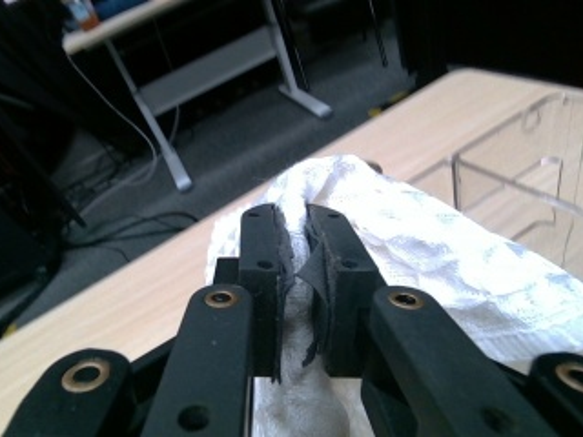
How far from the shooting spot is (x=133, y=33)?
1.703 metres

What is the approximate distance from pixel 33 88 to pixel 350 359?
6.963 feet

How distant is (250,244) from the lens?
89 millimetres

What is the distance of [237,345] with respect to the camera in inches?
2.36

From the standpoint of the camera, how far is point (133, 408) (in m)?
0.058

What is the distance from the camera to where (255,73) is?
2332 millimetres

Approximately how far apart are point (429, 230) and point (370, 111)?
1819 mm

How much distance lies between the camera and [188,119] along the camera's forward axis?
221.9 centimetres

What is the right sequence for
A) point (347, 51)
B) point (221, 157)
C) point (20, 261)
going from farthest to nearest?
point (347, 51)
point (221, 157)
point (20, 261)

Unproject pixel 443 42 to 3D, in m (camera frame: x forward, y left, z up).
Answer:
(1.457, -0.539, 0.628)

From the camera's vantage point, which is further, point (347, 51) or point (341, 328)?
point (347, 51)

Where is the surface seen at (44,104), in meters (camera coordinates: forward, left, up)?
(1.754, 1.159, 0.536)

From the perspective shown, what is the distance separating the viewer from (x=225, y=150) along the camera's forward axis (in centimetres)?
195.4

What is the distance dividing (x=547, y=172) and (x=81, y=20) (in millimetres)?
1541

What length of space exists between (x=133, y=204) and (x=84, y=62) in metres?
0.676

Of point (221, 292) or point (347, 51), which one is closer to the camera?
point (221, 292)

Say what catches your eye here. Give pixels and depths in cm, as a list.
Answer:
- cloth (436,252): 10.9 cm
- box (571,173): 26.7 cm

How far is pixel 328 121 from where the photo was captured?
74.16 inches
